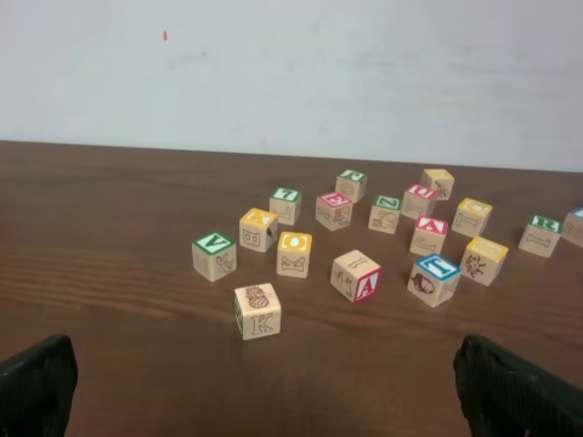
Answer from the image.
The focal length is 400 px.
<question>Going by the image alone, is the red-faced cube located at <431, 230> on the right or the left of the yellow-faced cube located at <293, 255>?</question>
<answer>right</answer>
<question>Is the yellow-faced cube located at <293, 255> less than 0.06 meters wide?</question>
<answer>yes</answer>
